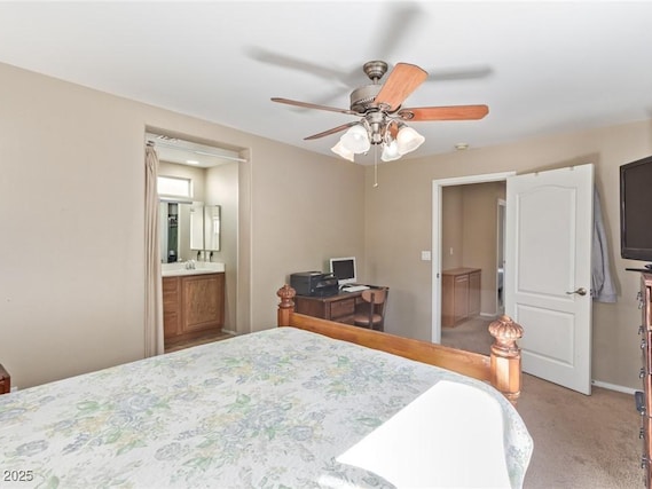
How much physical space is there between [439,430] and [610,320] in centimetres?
282

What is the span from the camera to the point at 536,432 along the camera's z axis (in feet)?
7.84

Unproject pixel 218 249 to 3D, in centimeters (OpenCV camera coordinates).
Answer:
(-146, 6, 481)

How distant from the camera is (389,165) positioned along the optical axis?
4.63m

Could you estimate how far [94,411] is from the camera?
1.26 m

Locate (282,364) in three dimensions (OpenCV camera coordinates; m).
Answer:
(-0.21, 0.59, 1.72)

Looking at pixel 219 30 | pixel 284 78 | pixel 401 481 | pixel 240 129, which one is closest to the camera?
pixel 401 481

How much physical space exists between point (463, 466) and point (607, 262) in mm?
2763

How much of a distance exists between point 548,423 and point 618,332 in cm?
121

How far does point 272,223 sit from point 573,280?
2877mm

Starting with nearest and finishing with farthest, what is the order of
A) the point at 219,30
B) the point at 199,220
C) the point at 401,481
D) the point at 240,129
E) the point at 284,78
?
the point at 401,481, the point at 219,30, the point at 284,78, the point at 240,129, the point at 199,220

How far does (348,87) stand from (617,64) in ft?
5.13

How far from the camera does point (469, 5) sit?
151 cm

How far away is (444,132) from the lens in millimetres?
3299

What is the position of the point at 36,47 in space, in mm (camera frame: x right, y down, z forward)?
(-1575, -1072, 1954)

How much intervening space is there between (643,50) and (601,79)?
0.36m

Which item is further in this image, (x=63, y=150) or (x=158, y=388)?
(x=63, y=150)

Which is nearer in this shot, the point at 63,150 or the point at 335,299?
the point at 63,150

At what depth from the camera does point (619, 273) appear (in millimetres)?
3012

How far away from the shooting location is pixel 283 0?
4.96 ft

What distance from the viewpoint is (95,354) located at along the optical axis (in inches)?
98.3

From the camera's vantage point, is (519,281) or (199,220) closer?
(519,281)

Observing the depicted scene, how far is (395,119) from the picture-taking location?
77.9 inches
